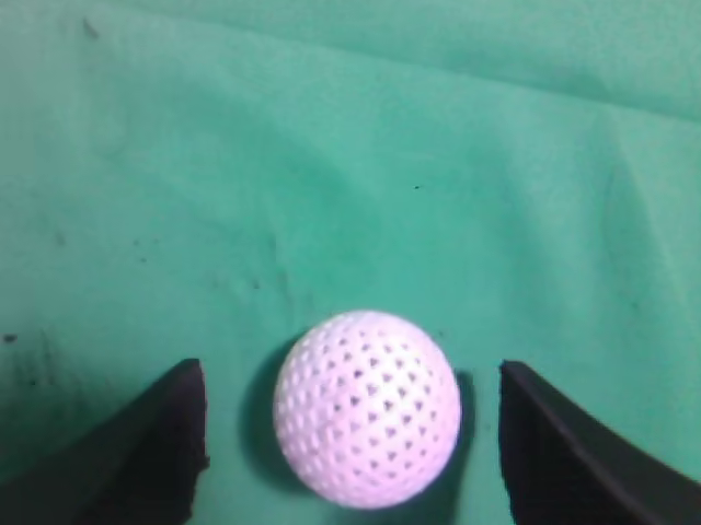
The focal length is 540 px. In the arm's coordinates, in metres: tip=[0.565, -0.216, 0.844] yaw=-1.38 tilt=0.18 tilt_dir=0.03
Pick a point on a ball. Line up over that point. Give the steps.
Ball: pixel (368, 408)
Spot straight below the gripper: (347, 355)
Offset right in the picture ≈ 0.004 m
Offset up in the picture ≈ -0.003 m
Picture right, in the arm's axes = (cos(yaw), sin(yaw)) = (cos(-1.38), sin(-1.38)) = (0.190, -0.982)
Picture up, in the arm's axes = (-sin(yaw), cos(yaw)) = (0.982, 0.190)
Move = offset right × picture right + offset up × picture up = 0.004 × (0.190, -0.982) + (-0.003) × (0.982, 0.190) = (-0.002, -0.004) m
New position = tip + move = (0.565, -0.216) + (-0.002, -0.004) = (0.563, -0.220) m
Length of the move = √((-0.002)² + (-0.004)²) = 0.004 m
Lined up before the move (within 0.02 m)? 0.004 < 0.02, so yes
